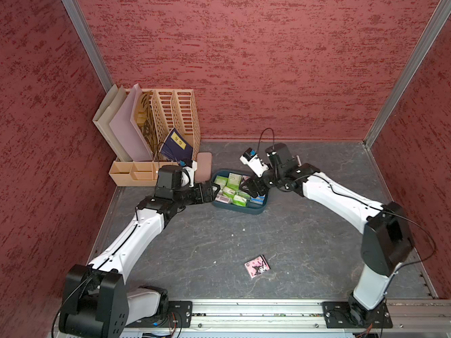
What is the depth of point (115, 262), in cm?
44.6
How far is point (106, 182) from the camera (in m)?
1.029
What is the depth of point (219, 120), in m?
1.184
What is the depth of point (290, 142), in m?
1.240
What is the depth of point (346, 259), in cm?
87.1
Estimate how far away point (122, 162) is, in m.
1.032
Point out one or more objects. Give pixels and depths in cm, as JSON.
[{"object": "dark blue booklet", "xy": [176, 147], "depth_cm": 107.9}, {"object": "gold patterned book", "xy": [143, 118], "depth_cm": 100.5}, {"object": "beige folder", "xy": [111, 101], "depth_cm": 93.7}, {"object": "aluminium front rail", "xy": [428, 316], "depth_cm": 76.5}, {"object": "lilac folder", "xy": [122, 126], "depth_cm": 92.6}]
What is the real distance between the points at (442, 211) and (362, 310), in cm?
45.3
